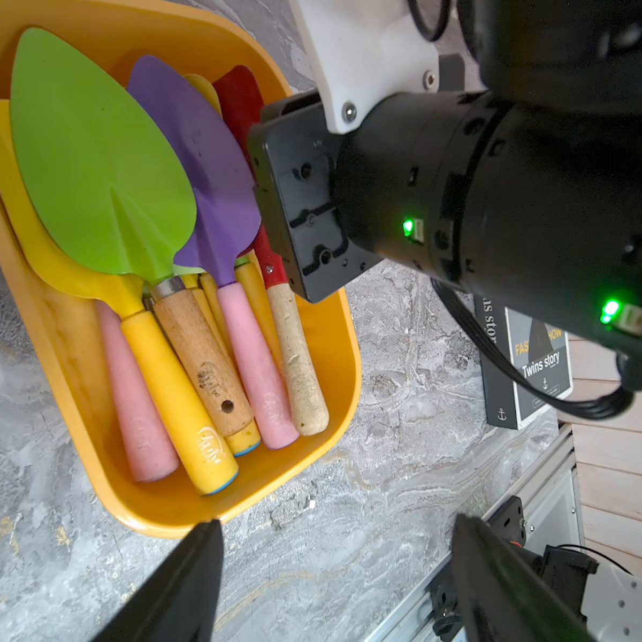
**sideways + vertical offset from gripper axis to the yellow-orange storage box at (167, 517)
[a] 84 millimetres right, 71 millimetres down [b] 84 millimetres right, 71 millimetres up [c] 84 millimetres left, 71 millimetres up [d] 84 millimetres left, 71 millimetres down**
d

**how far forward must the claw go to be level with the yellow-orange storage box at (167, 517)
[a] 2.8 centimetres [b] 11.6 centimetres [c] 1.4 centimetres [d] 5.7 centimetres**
d

